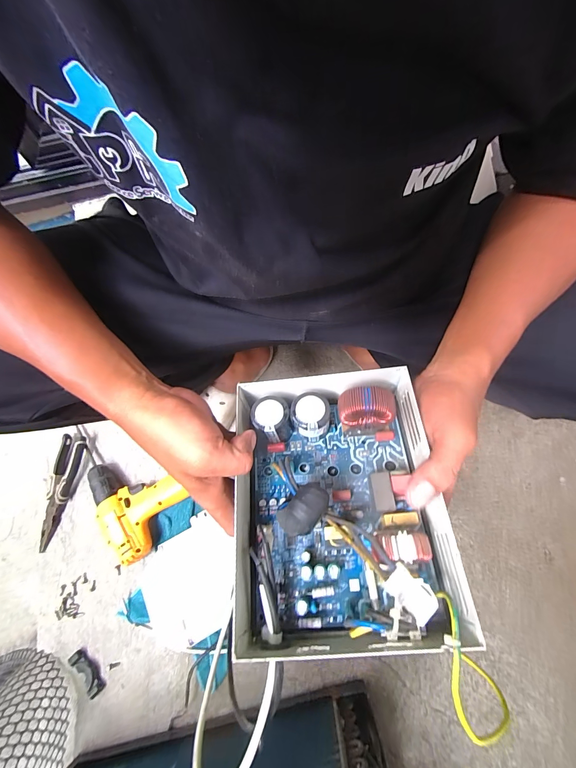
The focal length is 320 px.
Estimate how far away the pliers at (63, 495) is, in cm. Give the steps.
Edges: (79, 429), (40, 553)
Actual size across the line of sight ≈ 23.7 cm
Size in pixels = √((79 - 40)² + (553 - 429)²) = 130 px
Distance from the camera = focal length · actual size / size in pixels = 320 · 23.7 / 130 = 58.3 cm
